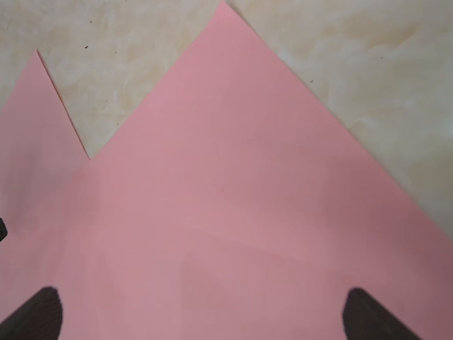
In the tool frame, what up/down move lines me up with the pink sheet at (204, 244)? 1.3 inches down
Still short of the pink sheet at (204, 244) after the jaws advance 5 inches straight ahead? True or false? False
